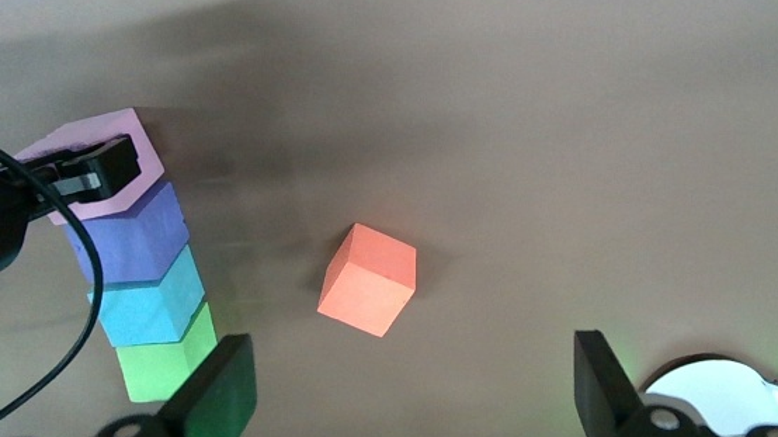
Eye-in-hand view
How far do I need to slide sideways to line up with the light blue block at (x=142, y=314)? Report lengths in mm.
239 millimetres to the left
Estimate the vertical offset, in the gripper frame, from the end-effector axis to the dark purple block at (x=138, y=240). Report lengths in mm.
45 millimetres down
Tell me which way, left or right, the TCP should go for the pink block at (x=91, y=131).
left
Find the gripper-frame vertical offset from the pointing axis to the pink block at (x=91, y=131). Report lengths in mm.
39 millimetres up
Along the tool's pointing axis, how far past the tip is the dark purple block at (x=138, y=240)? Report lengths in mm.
246 millimetres
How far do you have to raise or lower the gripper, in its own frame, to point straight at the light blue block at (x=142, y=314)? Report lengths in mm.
112 millimetres down
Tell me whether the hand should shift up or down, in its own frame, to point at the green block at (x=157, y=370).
down
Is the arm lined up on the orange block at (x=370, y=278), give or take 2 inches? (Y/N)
N
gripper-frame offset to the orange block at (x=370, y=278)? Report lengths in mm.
54 millimetres to the left; 83 millimetres down; 268 millimetres forward
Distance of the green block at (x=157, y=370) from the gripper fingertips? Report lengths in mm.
415 millimetres
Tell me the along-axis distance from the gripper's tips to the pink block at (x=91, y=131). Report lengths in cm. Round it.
24 centimetres
